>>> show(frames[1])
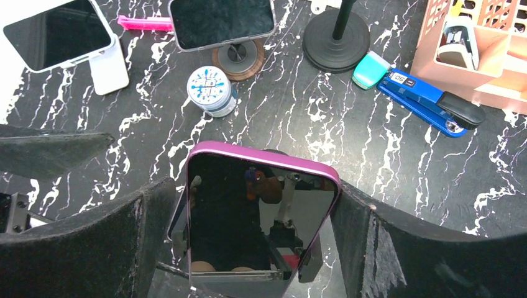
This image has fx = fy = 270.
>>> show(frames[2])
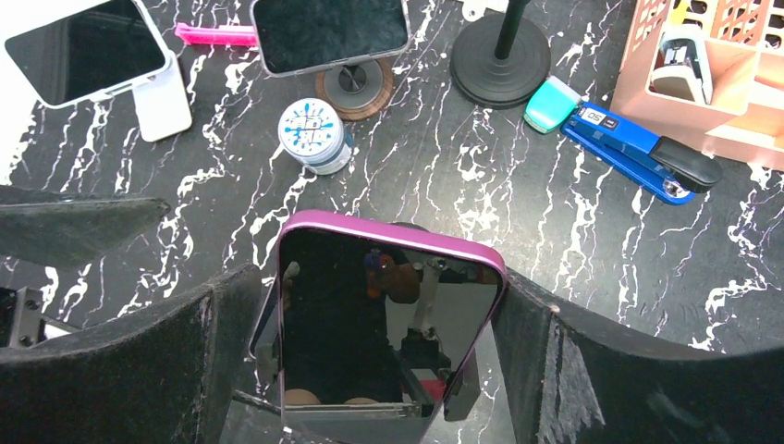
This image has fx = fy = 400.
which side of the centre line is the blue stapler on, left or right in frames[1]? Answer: right
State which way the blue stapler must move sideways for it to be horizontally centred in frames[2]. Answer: left
